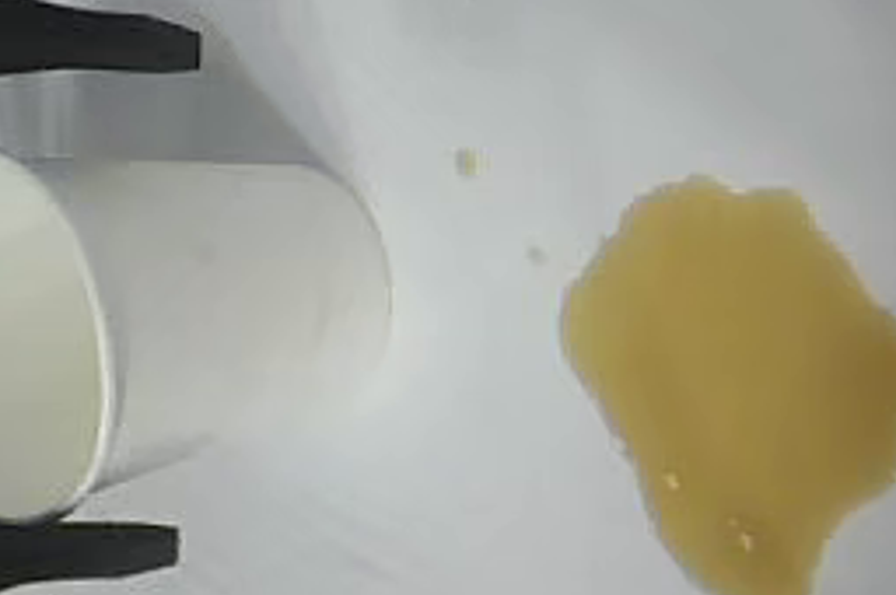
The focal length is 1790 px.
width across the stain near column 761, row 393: 63 mm
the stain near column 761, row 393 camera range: 301 mm
